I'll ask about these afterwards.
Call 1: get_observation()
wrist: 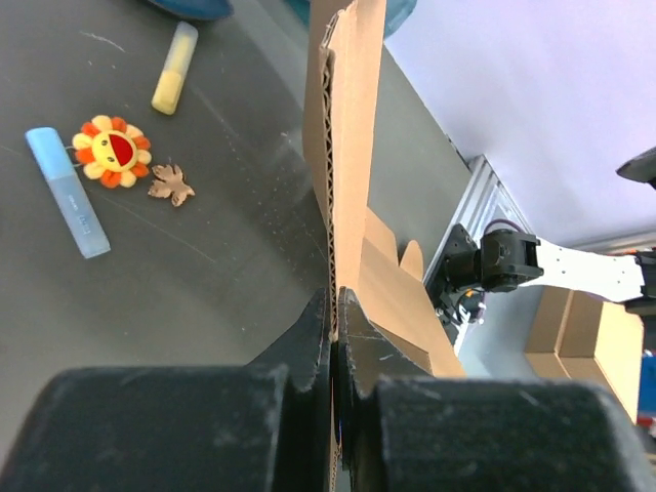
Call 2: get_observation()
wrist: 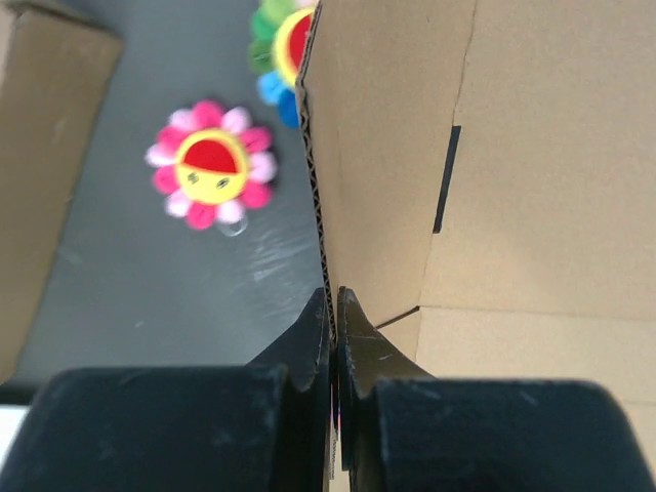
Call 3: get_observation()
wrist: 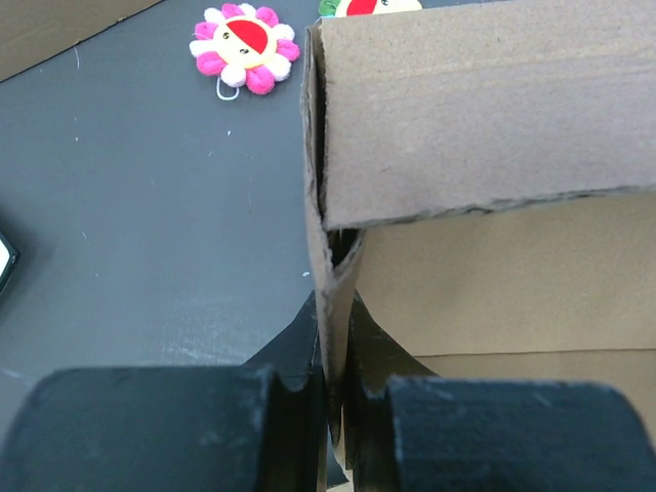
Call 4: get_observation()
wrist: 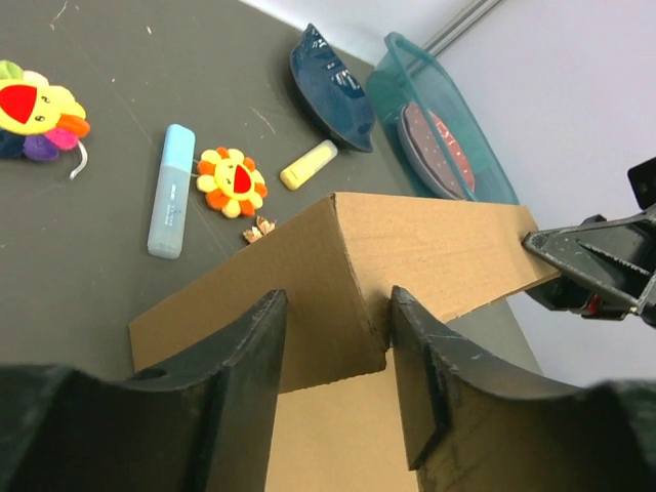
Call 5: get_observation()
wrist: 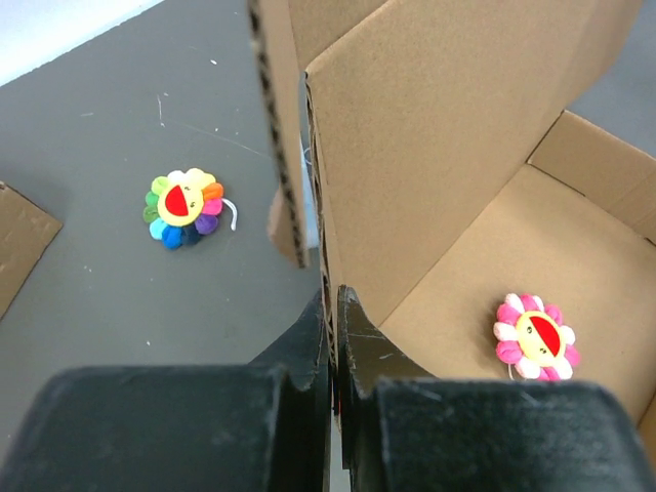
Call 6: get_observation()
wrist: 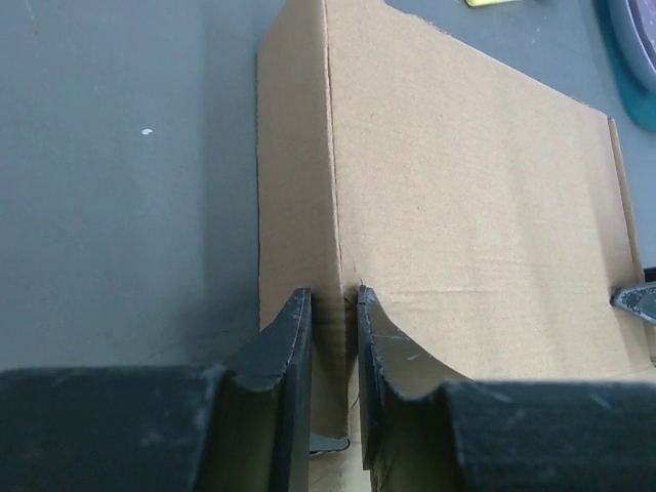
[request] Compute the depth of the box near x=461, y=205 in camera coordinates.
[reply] About 19.0 cm.
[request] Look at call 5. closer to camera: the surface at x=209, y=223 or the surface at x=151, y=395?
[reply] The surface at x=151, y=395.
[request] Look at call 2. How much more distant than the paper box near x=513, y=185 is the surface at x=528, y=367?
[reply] About 5.5 cm.
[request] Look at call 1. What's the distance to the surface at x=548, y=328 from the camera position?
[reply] About 79.3 cm.
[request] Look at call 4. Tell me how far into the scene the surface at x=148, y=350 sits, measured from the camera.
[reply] About 22.8 cm.
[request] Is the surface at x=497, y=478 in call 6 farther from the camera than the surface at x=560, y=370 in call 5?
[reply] No.
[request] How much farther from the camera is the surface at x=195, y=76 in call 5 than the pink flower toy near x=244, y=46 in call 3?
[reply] 16.2 cm.
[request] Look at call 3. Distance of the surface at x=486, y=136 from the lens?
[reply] About 6.7 cm.
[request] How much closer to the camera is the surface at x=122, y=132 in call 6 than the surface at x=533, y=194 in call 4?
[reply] 56.7 cm.
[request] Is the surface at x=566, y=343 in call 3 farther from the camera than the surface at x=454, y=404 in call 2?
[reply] Yes.
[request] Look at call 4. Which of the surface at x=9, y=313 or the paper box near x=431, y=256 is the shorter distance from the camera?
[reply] The paper box near x=431, y=256.
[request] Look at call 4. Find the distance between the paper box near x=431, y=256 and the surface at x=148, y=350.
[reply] About 16.6 cm.
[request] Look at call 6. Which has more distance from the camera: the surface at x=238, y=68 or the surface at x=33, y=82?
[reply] The surface at x=238, y=68.
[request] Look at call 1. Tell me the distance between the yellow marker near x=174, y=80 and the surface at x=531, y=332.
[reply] About 78.0 cm.
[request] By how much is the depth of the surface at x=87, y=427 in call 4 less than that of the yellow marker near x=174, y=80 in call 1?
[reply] 38.9 cm.
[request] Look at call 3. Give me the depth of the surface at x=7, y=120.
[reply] About 27.4 cm.
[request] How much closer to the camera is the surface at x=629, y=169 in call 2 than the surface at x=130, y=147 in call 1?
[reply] 19.1 cm.
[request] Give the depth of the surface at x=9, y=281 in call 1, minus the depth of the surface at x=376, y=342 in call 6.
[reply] 22.5 cm.
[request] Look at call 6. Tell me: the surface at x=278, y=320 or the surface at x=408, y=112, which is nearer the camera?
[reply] The surface at x=278, y=320.
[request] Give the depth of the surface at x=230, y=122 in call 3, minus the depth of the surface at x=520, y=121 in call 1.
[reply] -50.2 cm.
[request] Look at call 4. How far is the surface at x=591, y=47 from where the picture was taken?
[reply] About 65.9 cm.
